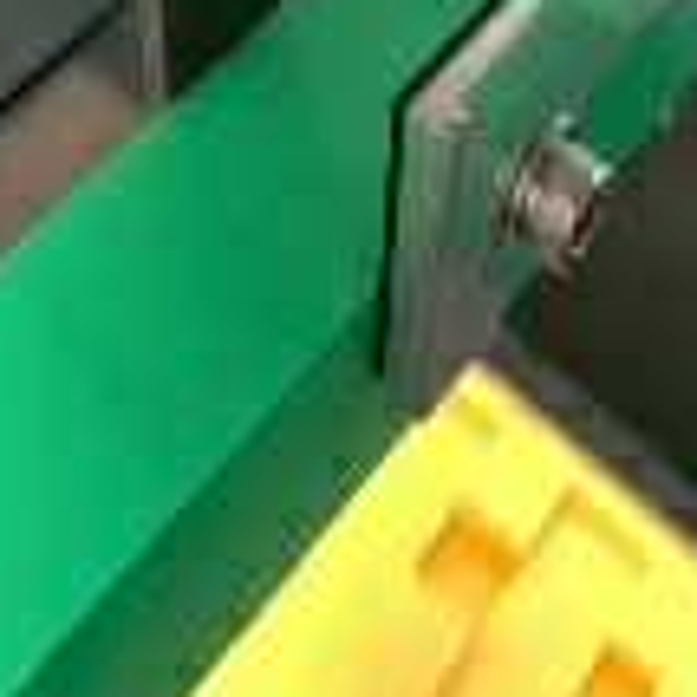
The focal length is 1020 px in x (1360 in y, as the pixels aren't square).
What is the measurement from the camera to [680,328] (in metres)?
0.46

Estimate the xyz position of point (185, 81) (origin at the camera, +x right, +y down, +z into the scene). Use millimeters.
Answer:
(-27, -32, 165)

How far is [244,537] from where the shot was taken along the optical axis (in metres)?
0.14

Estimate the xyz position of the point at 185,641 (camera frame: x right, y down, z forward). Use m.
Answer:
(-0.023, 0.032, 0.143)

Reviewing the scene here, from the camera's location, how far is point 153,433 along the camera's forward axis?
131 millimetres

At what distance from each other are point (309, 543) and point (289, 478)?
0.02 metres

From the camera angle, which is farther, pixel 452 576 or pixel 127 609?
pixel 452 576

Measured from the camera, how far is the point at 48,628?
0.12 metres

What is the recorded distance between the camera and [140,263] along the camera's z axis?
0.475 ft

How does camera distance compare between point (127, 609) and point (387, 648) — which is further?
point (387, 648)

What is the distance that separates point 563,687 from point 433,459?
0.294 ft

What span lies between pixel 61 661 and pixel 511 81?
0.248ft

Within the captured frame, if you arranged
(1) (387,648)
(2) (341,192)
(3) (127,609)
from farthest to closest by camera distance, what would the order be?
(1) (387,648) > (2) (341,192) > (3) (127,609)

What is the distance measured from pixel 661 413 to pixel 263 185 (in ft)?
1.22

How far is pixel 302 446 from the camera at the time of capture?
0.15 metres

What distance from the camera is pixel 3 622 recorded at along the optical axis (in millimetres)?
117

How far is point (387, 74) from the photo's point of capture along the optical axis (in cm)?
16.6

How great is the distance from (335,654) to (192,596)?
26.4 centimetres

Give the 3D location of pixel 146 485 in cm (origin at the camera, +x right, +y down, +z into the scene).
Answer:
(-2.6, 1.3, 12.8)

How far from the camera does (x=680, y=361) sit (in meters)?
0.47

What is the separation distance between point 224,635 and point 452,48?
0.235 ft

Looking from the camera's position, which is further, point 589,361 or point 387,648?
point 589,361

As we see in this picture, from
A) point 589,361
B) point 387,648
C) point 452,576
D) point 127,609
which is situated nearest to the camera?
point 127,609
